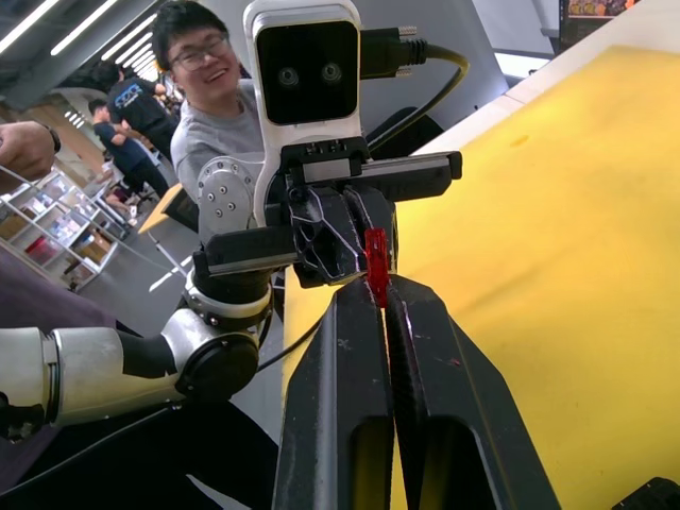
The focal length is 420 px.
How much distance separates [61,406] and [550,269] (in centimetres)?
36.4

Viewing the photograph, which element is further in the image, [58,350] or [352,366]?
[58,350]

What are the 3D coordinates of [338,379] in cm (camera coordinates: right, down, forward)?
(0.0, 1.9, 6.1)

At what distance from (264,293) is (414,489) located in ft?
0.86

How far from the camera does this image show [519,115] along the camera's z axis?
0.55 m

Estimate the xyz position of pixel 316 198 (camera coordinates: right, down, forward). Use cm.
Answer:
(-0.8, -1.9, 14.3)

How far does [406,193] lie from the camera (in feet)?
0.60

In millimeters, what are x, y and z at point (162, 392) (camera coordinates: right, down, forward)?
(-134, 106, 310)

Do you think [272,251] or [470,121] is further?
[470,121]

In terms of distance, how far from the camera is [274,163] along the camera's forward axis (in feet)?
0.61

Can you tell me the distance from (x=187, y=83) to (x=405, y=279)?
0.93 m

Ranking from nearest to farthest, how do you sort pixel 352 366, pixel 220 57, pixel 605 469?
1. pixel 352 366
2. pixel 605 469
3. pixel 220 57

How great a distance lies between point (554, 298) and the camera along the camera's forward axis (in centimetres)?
30.8

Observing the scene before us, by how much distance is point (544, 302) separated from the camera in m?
0.31

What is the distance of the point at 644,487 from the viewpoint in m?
0.18

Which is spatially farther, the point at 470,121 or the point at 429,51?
the point at 470,121

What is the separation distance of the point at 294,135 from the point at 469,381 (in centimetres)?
14.4

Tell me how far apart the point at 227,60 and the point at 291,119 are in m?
0.81

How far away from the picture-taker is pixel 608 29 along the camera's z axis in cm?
62.0

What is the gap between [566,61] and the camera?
615mm

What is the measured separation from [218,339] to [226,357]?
0.01m

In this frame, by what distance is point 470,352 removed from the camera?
0.227 feet

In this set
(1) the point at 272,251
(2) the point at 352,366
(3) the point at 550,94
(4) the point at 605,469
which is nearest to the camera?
(2) the point at 352,366
